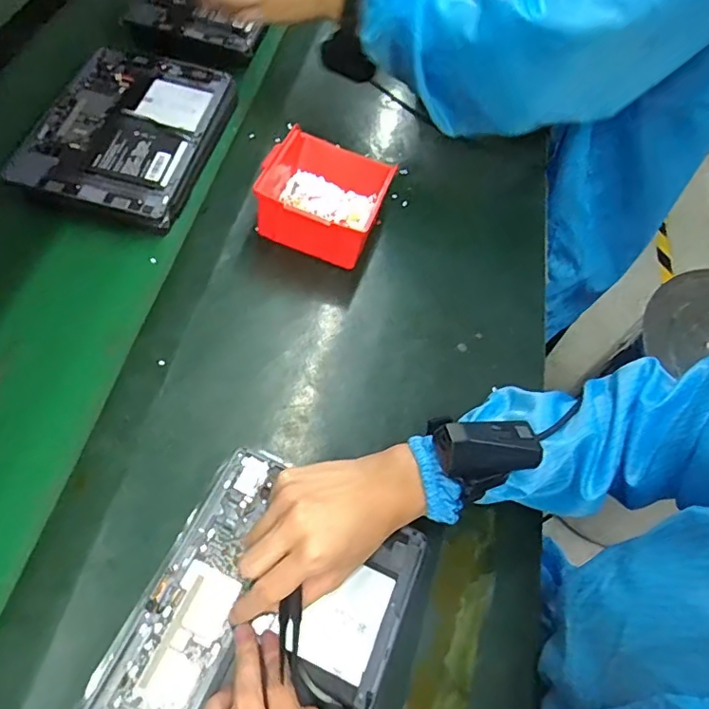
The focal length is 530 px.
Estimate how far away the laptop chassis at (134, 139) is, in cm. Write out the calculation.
Endpoints: (2, 178), (234, 82)
Physical size ≈ 28.9 cm
Size in pixels = √((234 − 2)² + (178 − 82)²) = 251 px
Distance = focal length × physical size ÷ size in pixels = 530 × 28.9 ÷ 251 = 61.0 cm
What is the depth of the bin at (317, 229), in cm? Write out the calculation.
Endpoints: (259, 173), (376, 221)
Physical size ≈ 13.6 cm
Size in pixels = √((376 − 259)² + (221 − 173)²) = 126 px
Distance = focal length × physical size ÷ size in pixels = 530 × 13.6 ÷ 126 = 57.2 cm
